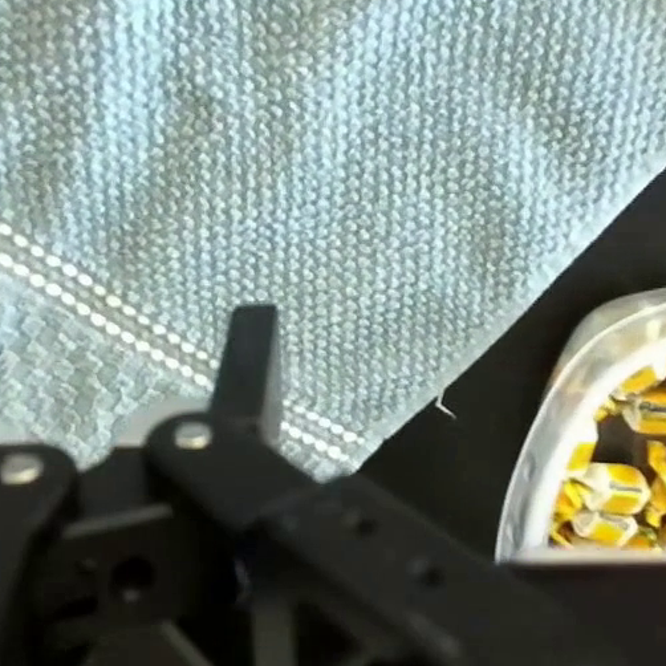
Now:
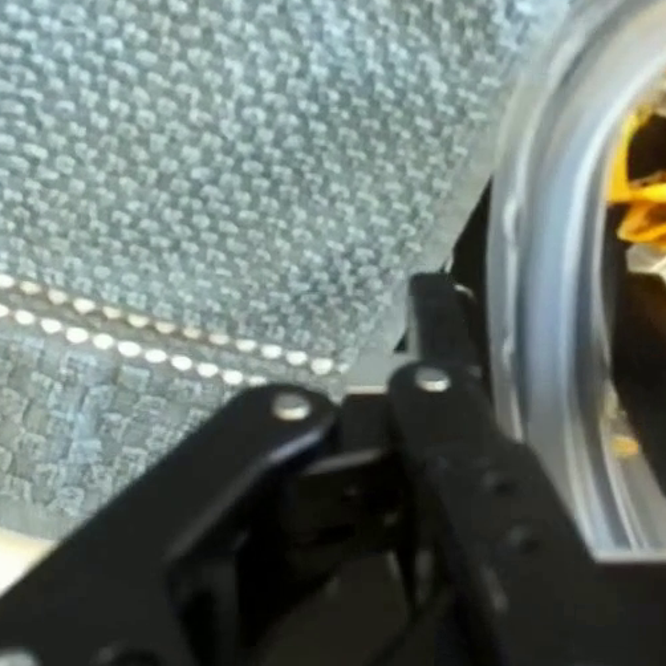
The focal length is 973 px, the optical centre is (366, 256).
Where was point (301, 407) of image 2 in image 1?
on the gripper
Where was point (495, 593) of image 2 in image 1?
on the gripper
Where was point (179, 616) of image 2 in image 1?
on the gripper
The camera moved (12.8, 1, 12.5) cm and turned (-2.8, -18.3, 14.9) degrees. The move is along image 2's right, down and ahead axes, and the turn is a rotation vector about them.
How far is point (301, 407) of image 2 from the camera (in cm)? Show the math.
Match in image 1: it moves with the camera, so can't triangulate
Depth: about 11.9 cm
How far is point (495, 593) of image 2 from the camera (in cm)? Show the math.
Match in image 1: it moves with the camera, so can't triangulate
Depth: about 8.1 cm
